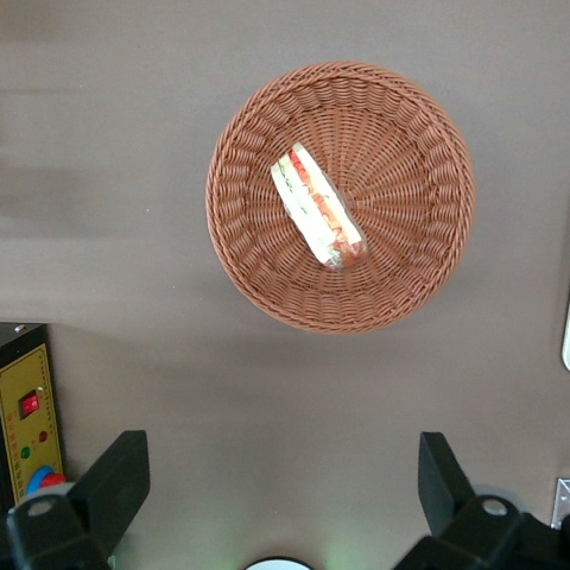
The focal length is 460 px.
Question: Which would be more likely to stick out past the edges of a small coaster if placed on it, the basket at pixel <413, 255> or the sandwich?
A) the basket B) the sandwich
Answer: A)

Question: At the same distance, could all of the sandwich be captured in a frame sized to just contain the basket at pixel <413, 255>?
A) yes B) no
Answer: A)

